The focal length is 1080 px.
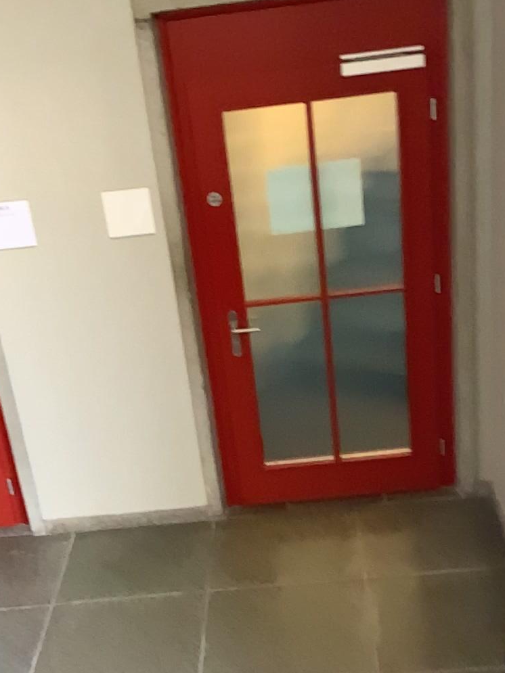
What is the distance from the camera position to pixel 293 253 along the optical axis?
5010mm

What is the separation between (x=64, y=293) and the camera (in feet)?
16.4

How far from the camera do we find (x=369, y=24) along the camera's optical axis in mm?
4592

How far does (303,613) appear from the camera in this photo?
4649mm

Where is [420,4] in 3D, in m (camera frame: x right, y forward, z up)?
(0.68, 4.55, 1.34)

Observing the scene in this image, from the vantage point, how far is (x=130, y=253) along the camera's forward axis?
16.1ft

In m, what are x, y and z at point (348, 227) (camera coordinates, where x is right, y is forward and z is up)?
(0.44, 4.95, 0.49)

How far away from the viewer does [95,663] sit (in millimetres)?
4438

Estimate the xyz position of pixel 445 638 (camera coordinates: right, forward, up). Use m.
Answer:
(0.80, 4.33, -1.24)

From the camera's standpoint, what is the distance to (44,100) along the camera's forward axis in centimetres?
466

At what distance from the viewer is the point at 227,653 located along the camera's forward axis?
4.43 metres

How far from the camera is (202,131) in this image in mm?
4761
